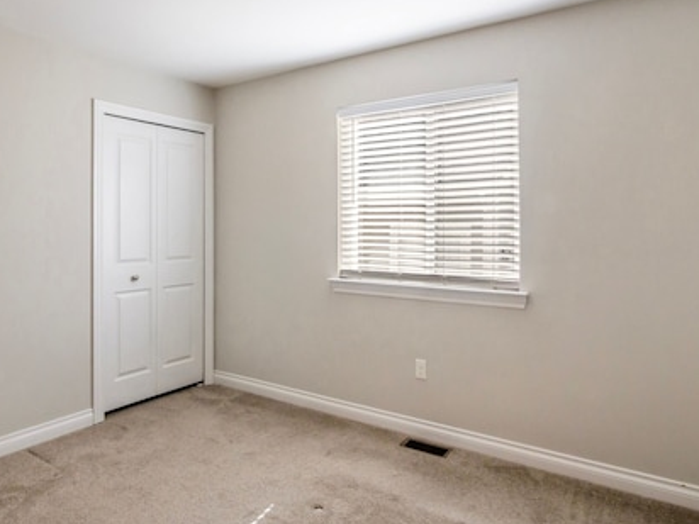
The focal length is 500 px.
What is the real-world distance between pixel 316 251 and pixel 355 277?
35 centimetres

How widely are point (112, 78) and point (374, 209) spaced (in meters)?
2.01

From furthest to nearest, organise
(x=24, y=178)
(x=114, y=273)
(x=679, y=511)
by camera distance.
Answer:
1. (x=114, y=273)
2. (x=24, y=178)
3. (x=679, y=511)

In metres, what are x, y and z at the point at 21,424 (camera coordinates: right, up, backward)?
(-1.97, -0.97, -2.96)

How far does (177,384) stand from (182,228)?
48.8 inches

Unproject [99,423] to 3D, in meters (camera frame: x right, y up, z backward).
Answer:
(-1.68, -1.08, -3.33)

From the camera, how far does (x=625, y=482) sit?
8.37 ft

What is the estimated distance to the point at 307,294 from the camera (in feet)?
11.9

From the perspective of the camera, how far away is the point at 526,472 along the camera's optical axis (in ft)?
8.99

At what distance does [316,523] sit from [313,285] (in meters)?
1.68

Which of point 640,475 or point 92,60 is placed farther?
point 92,60

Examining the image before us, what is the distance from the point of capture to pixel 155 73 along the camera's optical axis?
3614mm

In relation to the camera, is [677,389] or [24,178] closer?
[677,389]

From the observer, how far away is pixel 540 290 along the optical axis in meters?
2.74

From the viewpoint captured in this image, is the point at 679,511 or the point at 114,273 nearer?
the point at 679,511

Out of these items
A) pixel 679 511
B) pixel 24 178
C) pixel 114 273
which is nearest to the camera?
pixel 679 511

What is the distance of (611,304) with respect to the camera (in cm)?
255

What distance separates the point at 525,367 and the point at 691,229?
1.06 m

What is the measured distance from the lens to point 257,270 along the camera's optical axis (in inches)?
153

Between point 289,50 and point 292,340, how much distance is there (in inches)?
80.2

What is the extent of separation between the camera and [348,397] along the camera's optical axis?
3.47 metres

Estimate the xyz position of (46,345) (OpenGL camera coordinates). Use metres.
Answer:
(-1.90, -0.52, -3.08)

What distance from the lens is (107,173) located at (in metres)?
3.36
